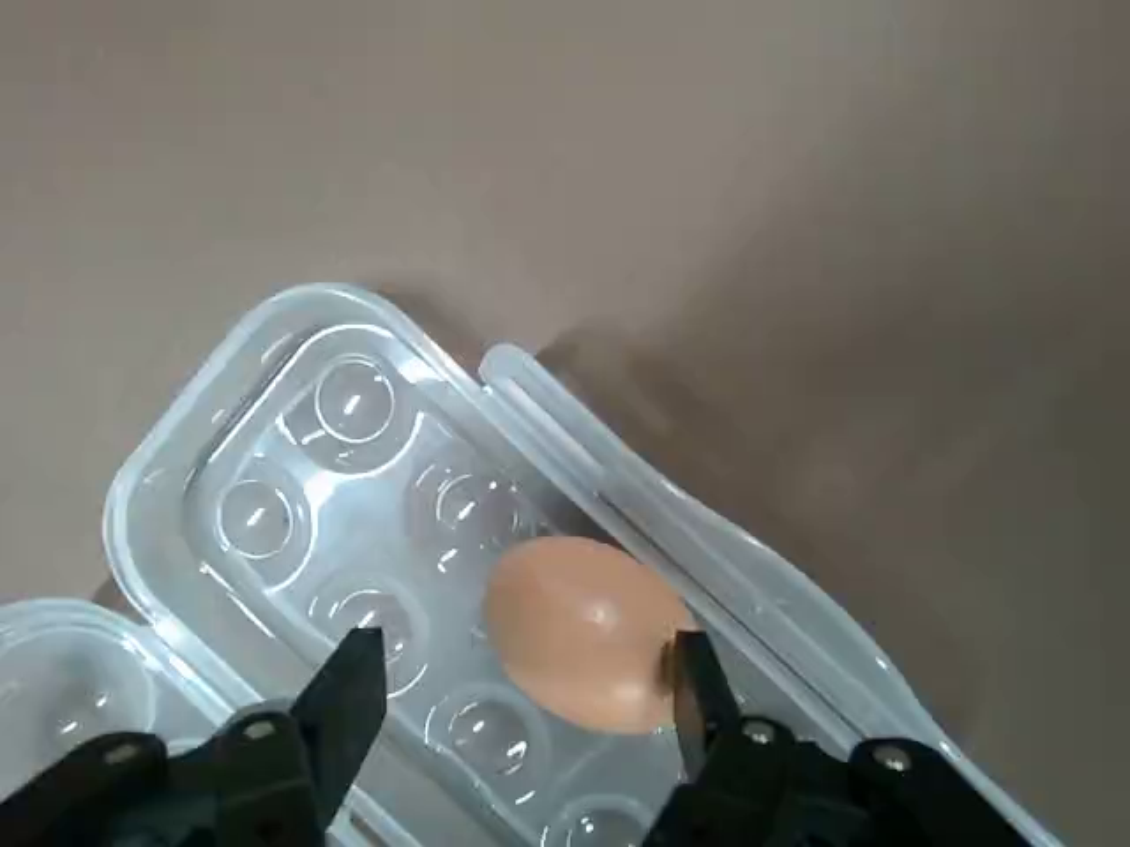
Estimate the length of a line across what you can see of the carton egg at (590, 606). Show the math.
Actual span ≈ 4.4 cm
Opposite edges: (562, 718), (607, 543)
Apparent span = √((607 - 562)² + (718 - 543)²) = 181 px
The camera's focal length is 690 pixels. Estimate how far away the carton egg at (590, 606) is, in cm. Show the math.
Depth = focal length × actual span / apparent span = 690 × 4.4 / 181 = 16.8 cm
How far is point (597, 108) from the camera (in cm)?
18.5
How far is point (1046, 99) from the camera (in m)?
0.176
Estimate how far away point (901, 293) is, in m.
0.183
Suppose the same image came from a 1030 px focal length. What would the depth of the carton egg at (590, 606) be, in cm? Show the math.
Depth = focal length × actual span / apparent span = 1030 × 4.4 / 181 = 25.0 cm
